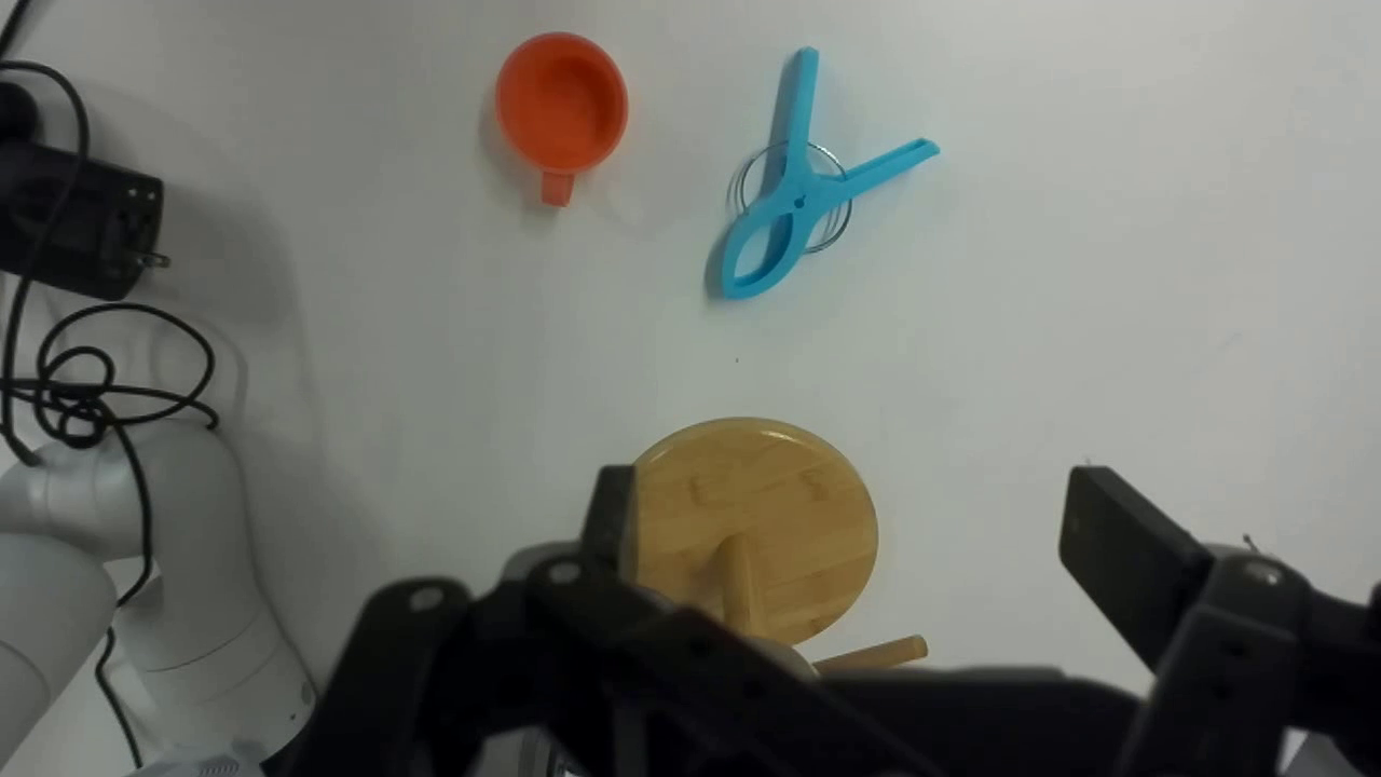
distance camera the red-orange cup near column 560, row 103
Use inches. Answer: Approximately 14.5 inches.
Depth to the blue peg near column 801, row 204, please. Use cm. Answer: Close to 38.8 centimeters.
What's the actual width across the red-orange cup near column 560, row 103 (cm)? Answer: About 6.0 centimeters across.
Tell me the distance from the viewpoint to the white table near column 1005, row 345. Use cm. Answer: I'd estimate 42.9 centimeters.
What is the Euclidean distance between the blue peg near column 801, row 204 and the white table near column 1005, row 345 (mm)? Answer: Close to 140 millimeters.
